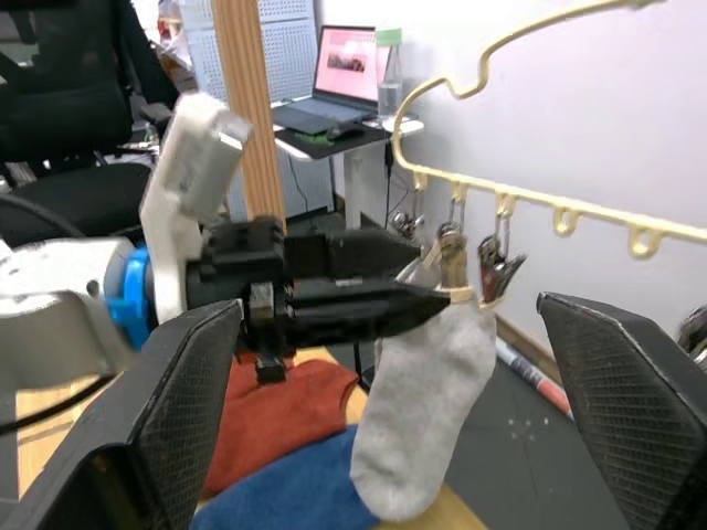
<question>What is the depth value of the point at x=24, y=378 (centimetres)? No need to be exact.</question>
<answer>18 centimetres</answer>
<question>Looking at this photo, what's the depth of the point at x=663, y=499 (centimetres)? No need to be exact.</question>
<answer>7 centimetres</answer>
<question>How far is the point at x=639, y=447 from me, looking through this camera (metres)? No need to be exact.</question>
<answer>0.07 metres</answer>
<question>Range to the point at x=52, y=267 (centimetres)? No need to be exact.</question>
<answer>18 centimetres</answer>
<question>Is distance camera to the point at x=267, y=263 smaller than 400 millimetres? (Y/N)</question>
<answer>Y</answer>
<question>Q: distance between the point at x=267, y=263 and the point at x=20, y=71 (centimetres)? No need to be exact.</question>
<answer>149 centimetres</answer>
